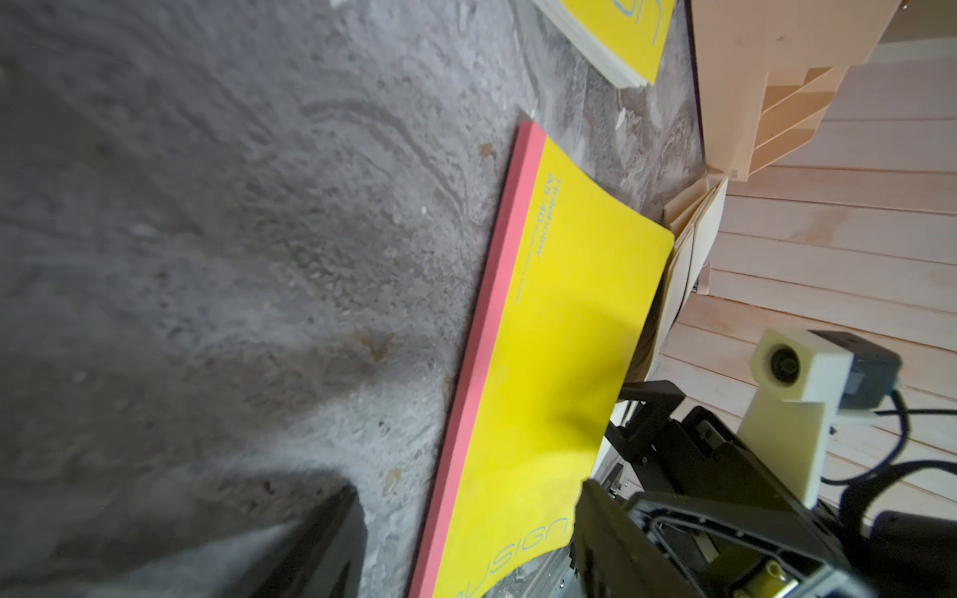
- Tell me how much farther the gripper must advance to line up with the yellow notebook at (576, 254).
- ~0.08 m.
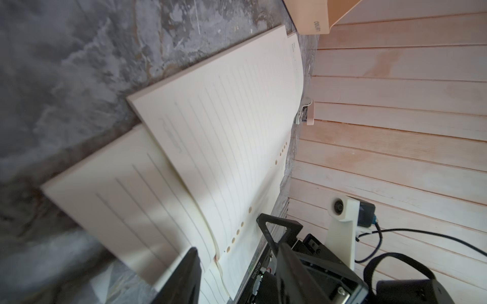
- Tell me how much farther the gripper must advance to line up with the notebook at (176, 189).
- ~0.02 m.
